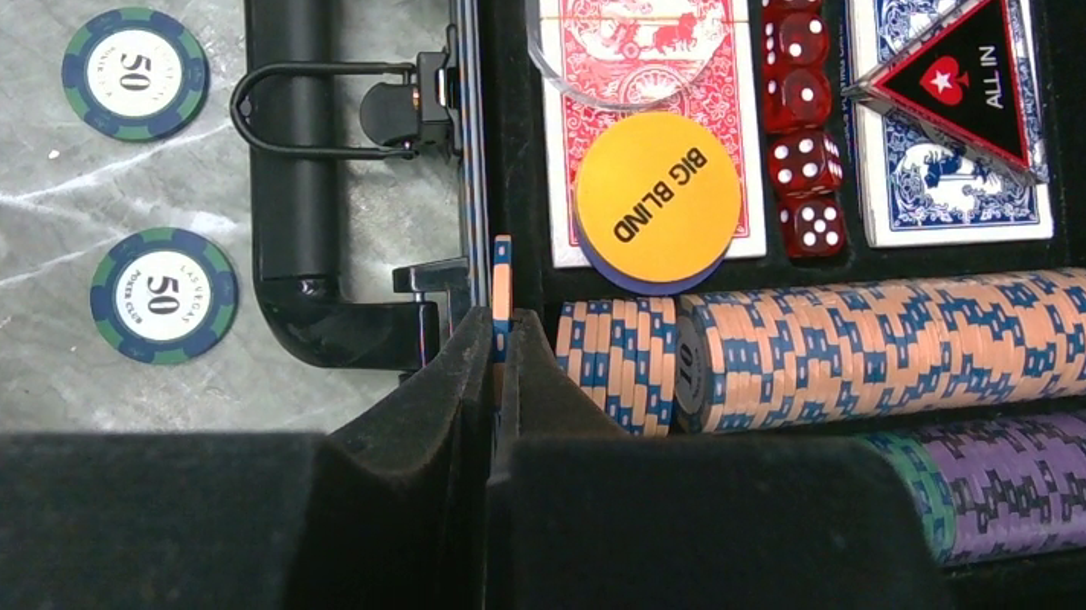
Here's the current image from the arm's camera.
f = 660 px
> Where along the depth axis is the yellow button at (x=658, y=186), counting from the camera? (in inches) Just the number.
7.2
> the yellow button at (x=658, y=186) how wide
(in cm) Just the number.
4.7
